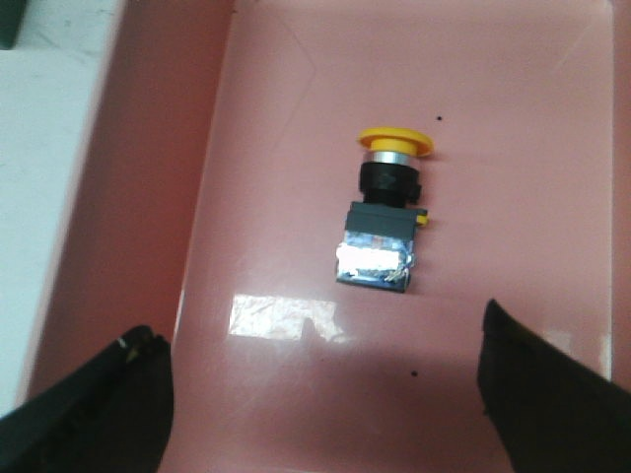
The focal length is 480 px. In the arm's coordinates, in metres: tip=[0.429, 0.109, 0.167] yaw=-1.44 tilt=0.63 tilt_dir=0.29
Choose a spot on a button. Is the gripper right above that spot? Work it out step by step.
Button: pixel (386, 222)
Where the gripper would land: (356, 356)
Offset right in the image ≈ 0.019 m
Offset up in the image ≈ 0.063 m
Image right, in the arm's axes = (cos(yaw), sin(yaw)) = (cos(-1.44), sin(-1.44)) = (0.130, -0.991)
Image up, in the arm's axes = (-sin(yaw), cos(yaw)) = (0.991, 0.130)
Move = offset right × image right + offset up × image up = 0.019 × (0.130, -0.991) + 0.063 × (0.991, 0.130) = (0.065, -0.011) m
New position = tip + move = (0.429, 0.109) + (0.065, -0.011) = (0.494, 0.098) m
Distance to move = √(0.065² + (-0.011)²) = 0.066 m
Lined up (within 0.02 m)? 0.066 ≥ 0.02, so no
